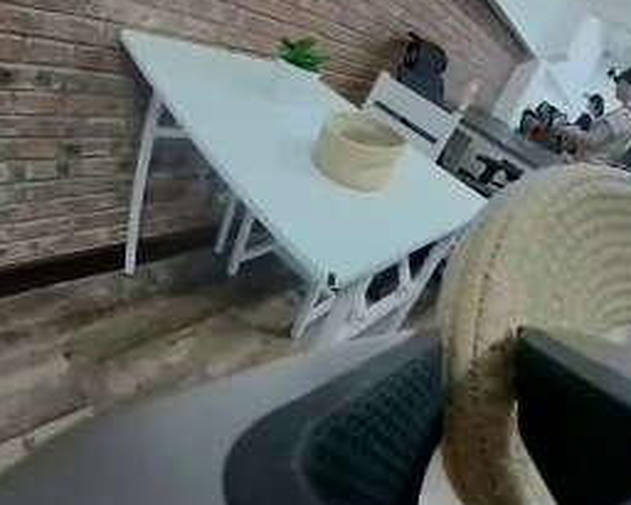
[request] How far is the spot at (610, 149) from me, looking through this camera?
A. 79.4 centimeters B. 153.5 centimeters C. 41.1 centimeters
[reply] B
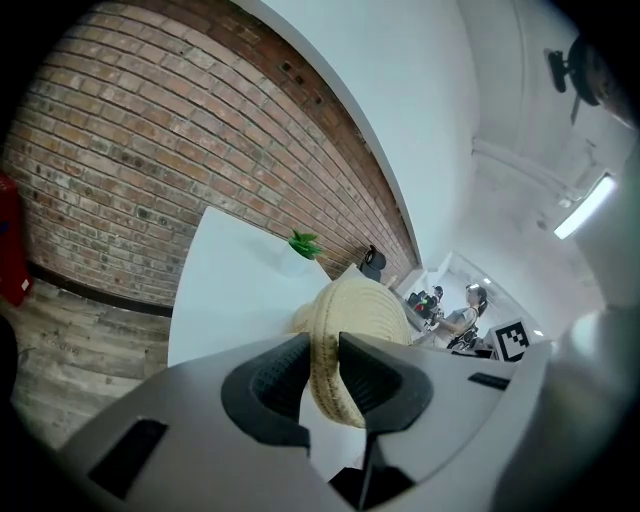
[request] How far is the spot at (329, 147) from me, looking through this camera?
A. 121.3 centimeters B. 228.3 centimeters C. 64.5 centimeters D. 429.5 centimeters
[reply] C
